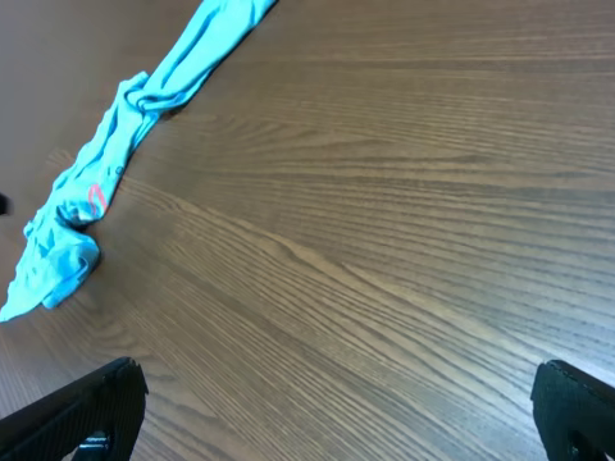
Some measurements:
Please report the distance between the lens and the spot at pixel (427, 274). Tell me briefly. Along the camera's viewing axis, the spot at pixel (427, 274) is 30.5cm out.
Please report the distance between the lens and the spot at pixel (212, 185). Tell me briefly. Along the camera's viewing axis, the spot at pixel (212, 185) is 50.2cm out.
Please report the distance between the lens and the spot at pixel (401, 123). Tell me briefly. Along the camera's viewing axis, the spot at pixel (401, 123) is 37.9cm out.
